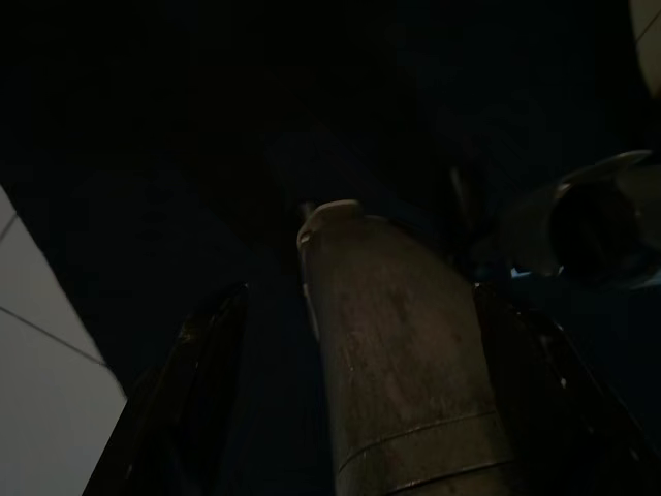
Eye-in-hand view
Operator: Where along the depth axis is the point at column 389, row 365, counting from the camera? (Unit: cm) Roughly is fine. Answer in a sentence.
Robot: The point at column 389, row 365 has a depth from the camera of 12 cm.
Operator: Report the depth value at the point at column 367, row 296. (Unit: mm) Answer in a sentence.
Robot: The point at column 367, row 296 is at a depth of 154 mm.
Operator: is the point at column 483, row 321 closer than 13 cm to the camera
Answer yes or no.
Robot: Yes.
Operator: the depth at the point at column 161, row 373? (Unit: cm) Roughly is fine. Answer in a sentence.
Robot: From the lens, the point at column 161, row 373 is about 7 cm away.
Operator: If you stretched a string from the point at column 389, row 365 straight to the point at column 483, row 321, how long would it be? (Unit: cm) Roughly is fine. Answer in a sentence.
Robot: Measured in 3D, the distance from the point at column 389, row 365 to the point at column 483, row 321 is 4 cm.
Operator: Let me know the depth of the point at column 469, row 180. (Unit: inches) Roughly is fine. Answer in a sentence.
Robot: The camera sees the point at column 469, row 180 at a depth of 26 in.
